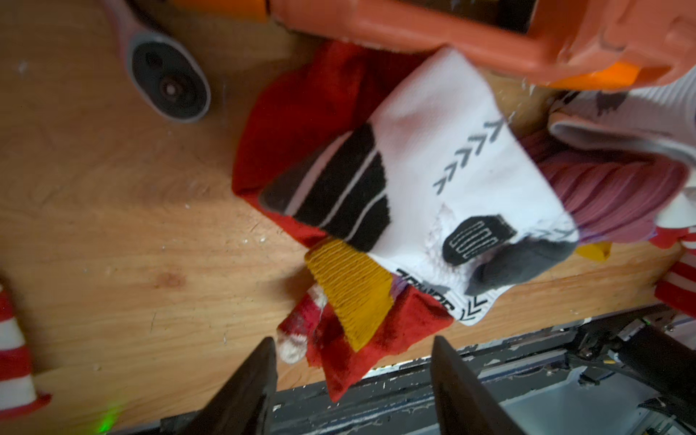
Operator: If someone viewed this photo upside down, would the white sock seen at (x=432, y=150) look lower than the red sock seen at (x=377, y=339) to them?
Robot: yes
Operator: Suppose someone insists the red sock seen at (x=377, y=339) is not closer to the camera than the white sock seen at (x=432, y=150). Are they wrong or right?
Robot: right
